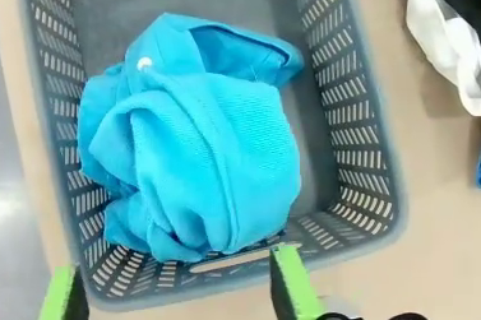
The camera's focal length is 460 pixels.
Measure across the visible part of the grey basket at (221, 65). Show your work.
True size ≈ 21.8 cm
Edges: (41, 112), (360, 30)
Size in pixels = sqrt((360 - 41)^2 + (112 - 30)^2) = 329 px
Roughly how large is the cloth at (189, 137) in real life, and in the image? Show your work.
True size ≈ 18.5 cm
Edges: (187, 261), (192, 17)
Size in pixels = sqrt((192 - 187)^2 + (261 - 17)^2) = 244 px
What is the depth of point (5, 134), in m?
1.310
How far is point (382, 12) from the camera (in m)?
0.406
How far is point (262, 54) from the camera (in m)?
0.364
